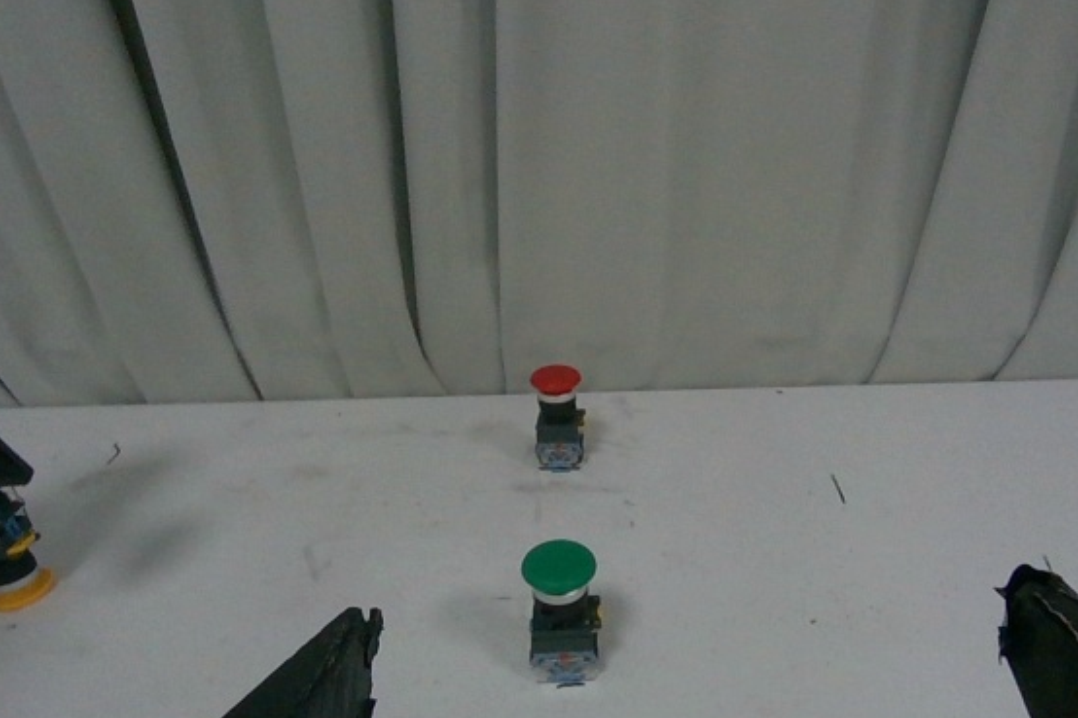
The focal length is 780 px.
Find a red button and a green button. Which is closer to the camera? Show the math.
Red button: at (553, 380), depth ≈ 57.8 cm
Green button: at (559, 565), depth ≈ 39.2 cm
Compare the depths: 39.2 < 57.8
Answer: green button
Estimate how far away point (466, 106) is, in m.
0.56
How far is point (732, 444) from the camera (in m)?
0.63
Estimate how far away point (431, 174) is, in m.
0.58
